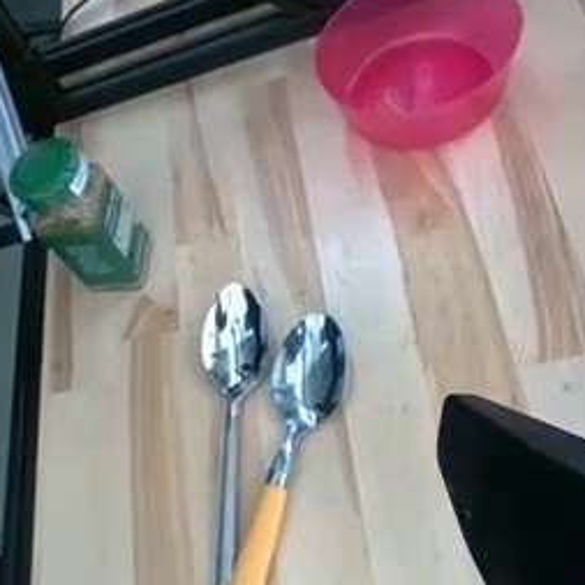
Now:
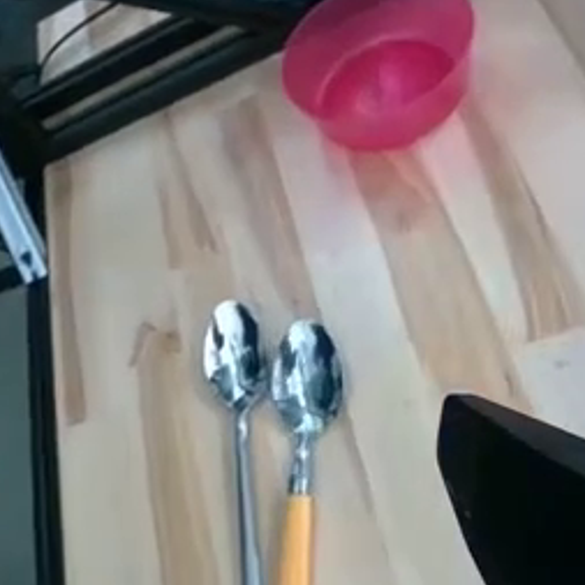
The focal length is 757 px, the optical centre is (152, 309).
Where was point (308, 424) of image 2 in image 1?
[302, 416]
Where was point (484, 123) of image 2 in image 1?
[516, 134]
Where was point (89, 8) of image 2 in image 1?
out of view
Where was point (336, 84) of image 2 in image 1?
[369, 76]
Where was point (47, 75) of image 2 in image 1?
[68, 32]
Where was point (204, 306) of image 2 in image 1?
[208, 286]
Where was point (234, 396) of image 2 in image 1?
[230, 381]
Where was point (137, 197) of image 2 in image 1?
[149, 167]
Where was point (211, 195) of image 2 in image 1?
[226, 174]
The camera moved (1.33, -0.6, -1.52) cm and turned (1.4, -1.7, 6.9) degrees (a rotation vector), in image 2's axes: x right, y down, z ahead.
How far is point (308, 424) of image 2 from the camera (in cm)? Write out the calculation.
Match in image 1: (302, 416)
Lens distortion: small
Corrected for the turn = (302, 416) rotated by (-1.4, 1.7, -6.9) degrees = (339, 415)
Parallax in x = 339 − 308 = 31 px
Pixels from centre = 339 − 152 = 187 px
Depth = (focal length × move right − pixels from centre × move ahead) / parallax = (757 × 1.33 − 187 × (-1.52)) / 31 = (1006.81 − (-284.24)) / 31 = 1291.05 / 31 = 41.6 cm
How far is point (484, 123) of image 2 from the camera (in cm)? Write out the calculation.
Match in image 1: (516, 134)
Lens distortion: small
Corrected for the turn = (516, 134) rotated by (-1.4, 1.7, -6.9) degrees = (519, 107)
Parallax in x = 519 − 484 = 35 px
Pixels from centre = 519 − 152 = 367 px
Depth = (focal length × move right − pixels from centre × move ahead) / parallax = (757 × 1.33 − 367 × (-1.52)) / 35 = (1006.81 − (-557.84)) / 35 = 1564.65 / 35 = 44.7 cm
